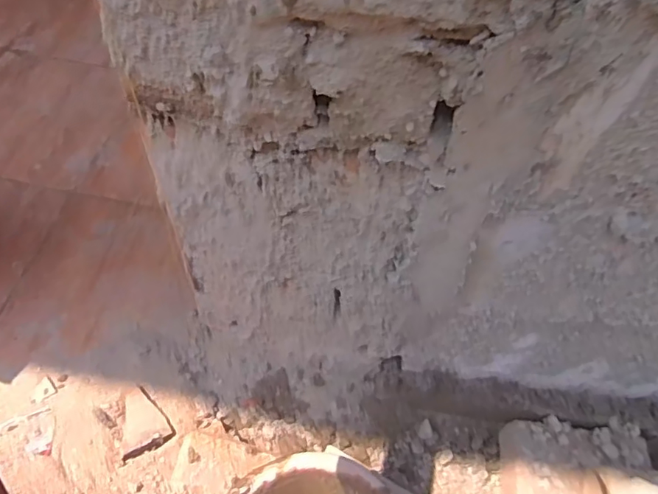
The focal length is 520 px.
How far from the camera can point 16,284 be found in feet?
3.067

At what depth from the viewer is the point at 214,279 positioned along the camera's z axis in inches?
26.36

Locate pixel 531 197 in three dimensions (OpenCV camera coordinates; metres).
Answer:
(0.173, -0.043, 0.452)

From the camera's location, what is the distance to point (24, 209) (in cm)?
100.5

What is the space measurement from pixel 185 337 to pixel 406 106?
2.088 ft

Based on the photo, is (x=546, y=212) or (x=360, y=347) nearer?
(x=546, y=212)

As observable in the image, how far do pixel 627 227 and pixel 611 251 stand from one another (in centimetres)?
3.7

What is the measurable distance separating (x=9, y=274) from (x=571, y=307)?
0.932 metres

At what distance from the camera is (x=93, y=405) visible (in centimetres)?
81.0

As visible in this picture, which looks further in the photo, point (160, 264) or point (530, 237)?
point (160, 264)

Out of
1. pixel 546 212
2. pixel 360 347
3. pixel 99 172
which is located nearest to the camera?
pixel 546 212

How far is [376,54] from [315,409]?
2.046 feet

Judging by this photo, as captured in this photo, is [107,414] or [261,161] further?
[107,414]

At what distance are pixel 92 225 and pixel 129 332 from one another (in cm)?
26.2

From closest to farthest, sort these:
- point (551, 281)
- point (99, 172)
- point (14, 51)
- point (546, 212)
point (546, 212) < point (551, 281) < point (99, 172) < point (14, 51)

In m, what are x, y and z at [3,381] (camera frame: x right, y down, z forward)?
(-0.537, 0.222, 0.838)

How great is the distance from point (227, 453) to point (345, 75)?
0.579 metres

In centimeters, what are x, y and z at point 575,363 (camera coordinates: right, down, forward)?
(32.6, 15.4, 69.8)

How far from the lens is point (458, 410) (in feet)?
2.628

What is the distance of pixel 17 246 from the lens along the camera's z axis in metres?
0.970

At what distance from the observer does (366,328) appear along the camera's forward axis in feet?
2.320

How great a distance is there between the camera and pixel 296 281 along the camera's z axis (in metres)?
0.639

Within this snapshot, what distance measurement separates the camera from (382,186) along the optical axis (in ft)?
1.592
